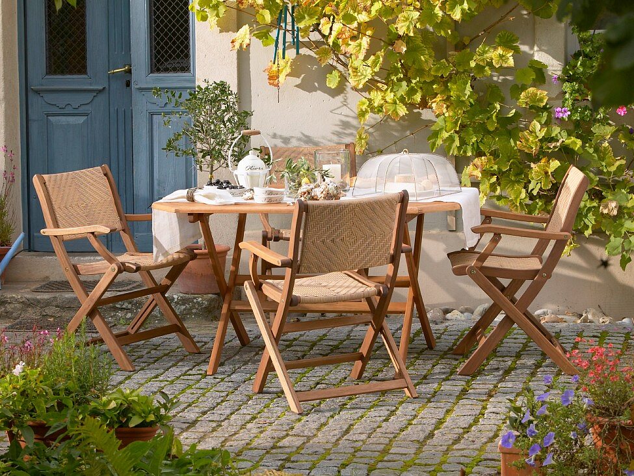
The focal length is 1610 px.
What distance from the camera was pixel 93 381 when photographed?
232 inches

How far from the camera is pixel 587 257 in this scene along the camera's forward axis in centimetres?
1192

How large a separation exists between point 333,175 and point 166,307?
1.33 metres

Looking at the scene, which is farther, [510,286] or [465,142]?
[465,142]

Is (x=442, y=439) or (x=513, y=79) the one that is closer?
(x=442, y=439)

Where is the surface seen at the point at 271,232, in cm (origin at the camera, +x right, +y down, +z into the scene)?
(-30, -4, 1062)

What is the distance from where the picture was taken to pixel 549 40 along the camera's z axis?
38.2ft

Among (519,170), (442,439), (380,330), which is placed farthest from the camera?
(519,170)

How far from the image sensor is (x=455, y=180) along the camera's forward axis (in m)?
9.74

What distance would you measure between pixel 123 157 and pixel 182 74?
3.37 feet

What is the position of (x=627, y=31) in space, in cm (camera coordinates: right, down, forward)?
(36, -24, 187)

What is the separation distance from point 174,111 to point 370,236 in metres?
5.44

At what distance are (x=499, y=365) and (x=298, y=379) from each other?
1208 mm

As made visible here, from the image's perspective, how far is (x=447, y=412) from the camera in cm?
745

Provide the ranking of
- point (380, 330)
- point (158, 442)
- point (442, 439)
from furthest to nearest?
point (380, 330), point (442, 439), point (158, 442)

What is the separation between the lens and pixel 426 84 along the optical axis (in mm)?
11745

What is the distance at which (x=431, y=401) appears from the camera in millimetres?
7797

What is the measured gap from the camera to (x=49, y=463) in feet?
15.9

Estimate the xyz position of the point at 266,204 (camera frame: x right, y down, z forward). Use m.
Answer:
(-0.27, -0.18, 8.64)

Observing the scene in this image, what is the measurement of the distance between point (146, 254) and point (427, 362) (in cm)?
189

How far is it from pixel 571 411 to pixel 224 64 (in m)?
7.61

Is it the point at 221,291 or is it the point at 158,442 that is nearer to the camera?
the point at 158,442

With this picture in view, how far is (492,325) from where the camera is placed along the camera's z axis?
11.2 meters
